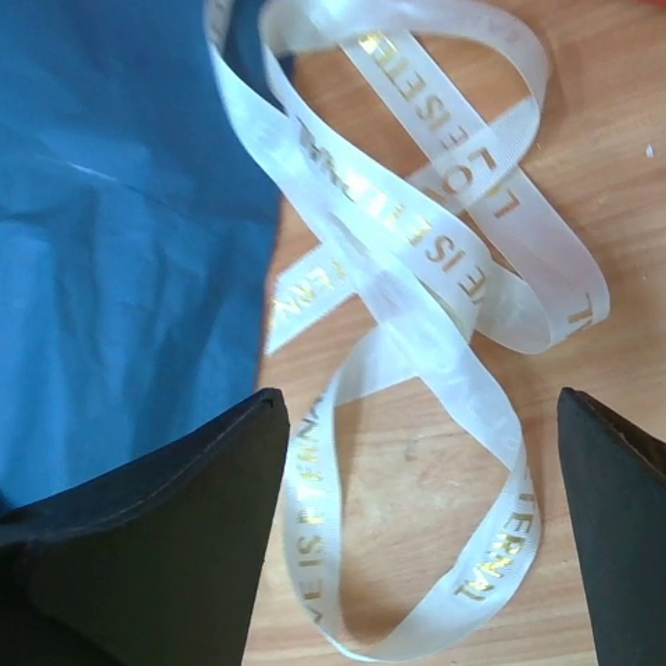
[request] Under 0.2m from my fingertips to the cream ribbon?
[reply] yes
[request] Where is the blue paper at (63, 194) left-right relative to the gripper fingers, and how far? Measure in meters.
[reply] 0.131m to the left
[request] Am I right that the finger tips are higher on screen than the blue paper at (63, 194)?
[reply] no
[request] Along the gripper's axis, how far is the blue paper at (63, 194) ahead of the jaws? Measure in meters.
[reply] 0.101m
